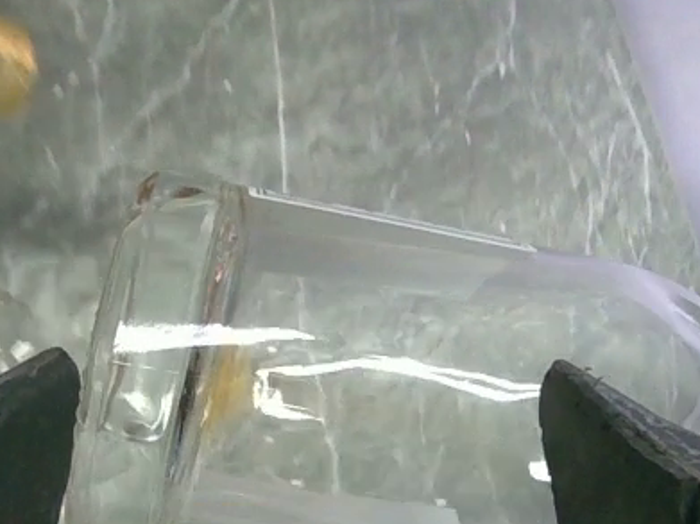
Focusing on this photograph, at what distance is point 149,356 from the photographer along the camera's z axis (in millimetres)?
151

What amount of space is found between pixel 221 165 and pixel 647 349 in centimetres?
26.7

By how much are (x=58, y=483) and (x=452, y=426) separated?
8.6 centimetres

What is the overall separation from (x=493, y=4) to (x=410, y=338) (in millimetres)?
469

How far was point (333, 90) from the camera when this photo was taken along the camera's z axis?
1.534 ft

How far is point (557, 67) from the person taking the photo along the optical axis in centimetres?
62.5

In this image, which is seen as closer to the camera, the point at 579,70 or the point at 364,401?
the point at 364,401

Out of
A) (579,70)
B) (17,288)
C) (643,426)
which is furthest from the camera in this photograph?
(579,70)

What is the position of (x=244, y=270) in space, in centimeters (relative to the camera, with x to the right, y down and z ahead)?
(-2.2, 0.2, 16.4)

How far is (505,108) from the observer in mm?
572

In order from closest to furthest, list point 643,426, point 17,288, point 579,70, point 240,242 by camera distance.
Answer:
point 643,426 → point 240,242 → point 17,288 → point 579,70

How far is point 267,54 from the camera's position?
17.39 inches

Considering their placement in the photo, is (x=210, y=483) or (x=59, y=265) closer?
(x=210, y=483)

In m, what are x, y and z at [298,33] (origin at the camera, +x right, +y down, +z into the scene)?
(-0.031, -0.135, 0.458)

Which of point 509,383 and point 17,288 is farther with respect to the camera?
point 17,288

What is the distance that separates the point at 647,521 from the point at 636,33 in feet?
2.42

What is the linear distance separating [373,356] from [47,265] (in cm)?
22.2

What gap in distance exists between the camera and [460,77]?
545 millimetres

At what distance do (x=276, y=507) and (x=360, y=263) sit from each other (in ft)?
0.19

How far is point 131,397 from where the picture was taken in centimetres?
14.9

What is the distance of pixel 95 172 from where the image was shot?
1.195 feet

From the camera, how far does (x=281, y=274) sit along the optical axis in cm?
16.8

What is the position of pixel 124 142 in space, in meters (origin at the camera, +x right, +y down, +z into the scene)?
(-0.110, -0.058, 0.377)
